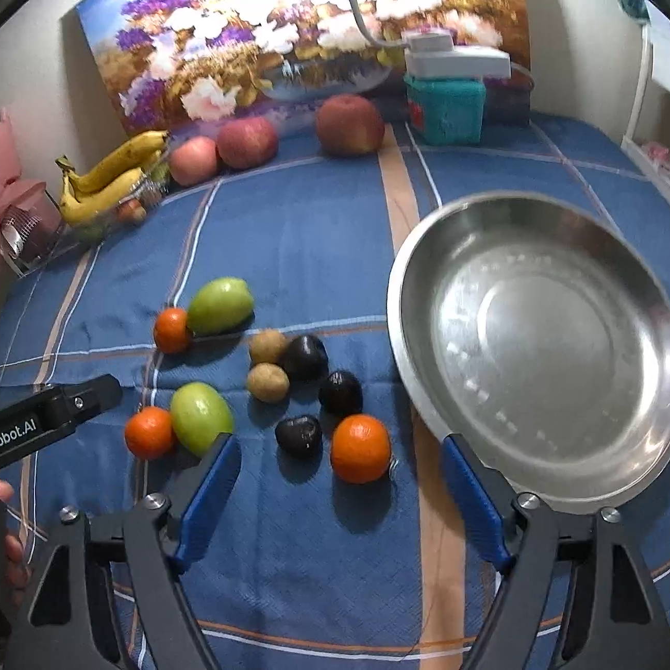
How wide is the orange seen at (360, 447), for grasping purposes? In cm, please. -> ~3.0cm.
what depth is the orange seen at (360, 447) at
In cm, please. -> ~14.9cm.
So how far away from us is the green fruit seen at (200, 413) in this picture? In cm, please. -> ~17.2cm.
